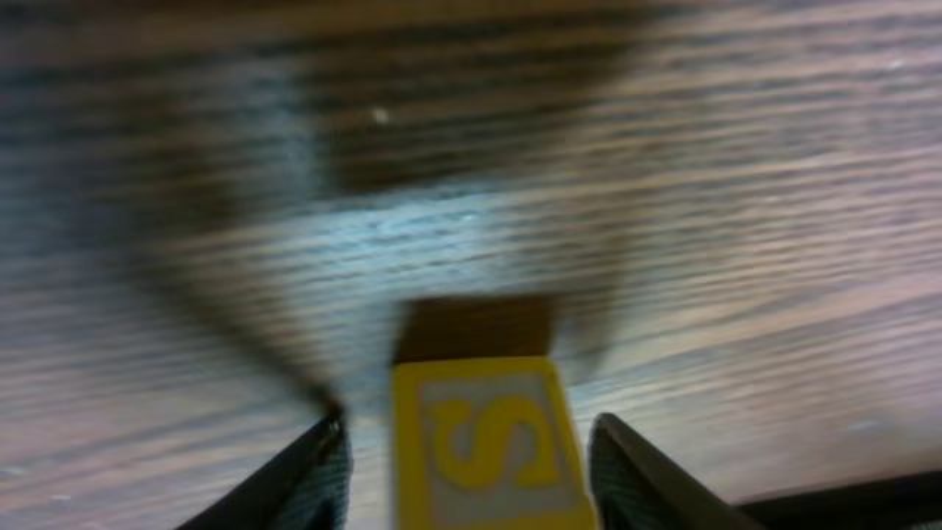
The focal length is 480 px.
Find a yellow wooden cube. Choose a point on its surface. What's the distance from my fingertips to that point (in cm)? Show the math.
Where the fingertips would meet: pixel (465, 438), depth ≈ 9.5 cm
Yellow wooden cube: pixel (489, 470), depth ≈ 7.4 cm
Forward = object depth - fingertip depth = 7.4 - 9.5 = -2.1 cm
Right of the fingertips ≈ 0.4 cm
Down from the fingertips ≈ -0.2 cm
Straight-line distance = √(forward² + right² + down²) = √((-2.1)² + 0.4² + (-0.2)²) = 2.1 cm
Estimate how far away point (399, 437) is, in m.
0.075
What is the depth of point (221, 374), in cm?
7.7
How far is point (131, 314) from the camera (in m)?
0.062
